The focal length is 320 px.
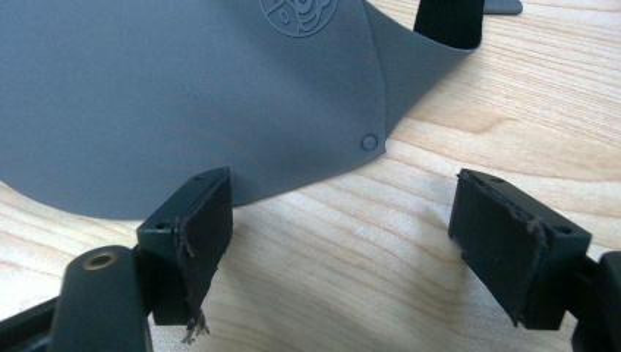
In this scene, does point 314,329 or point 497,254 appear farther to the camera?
point 314,329

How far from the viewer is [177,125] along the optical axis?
4.17 inches

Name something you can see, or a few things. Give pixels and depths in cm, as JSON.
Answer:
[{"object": "grey cap", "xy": [182, 96], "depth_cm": 10.4}]

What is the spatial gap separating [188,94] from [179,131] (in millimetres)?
13

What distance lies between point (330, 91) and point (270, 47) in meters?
0.023

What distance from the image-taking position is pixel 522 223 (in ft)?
0.216

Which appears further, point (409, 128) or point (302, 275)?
point (409, 128)

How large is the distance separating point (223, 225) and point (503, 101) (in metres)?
0.123

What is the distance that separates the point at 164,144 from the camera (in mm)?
107

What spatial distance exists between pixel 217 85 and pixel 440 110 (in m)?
0.088

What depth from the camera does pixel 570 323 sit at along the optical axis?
8.0 centimetres

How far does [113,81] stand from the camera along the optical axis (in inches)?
3.98

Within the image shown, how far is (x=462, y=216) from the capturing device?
0.282ft

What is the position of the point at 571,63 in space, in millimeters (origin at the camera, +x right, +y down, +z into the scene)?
(118, -50, 142)

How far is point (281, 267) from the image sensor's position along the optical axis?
0.103 meters

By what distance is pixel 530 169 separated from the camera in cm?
11.8

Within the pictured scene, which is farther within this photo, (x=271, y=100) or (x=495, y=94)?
(x=495, y=94)

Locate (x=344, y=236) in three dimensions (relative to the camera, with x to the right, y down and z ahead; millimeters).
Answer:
(12, 21, 107)
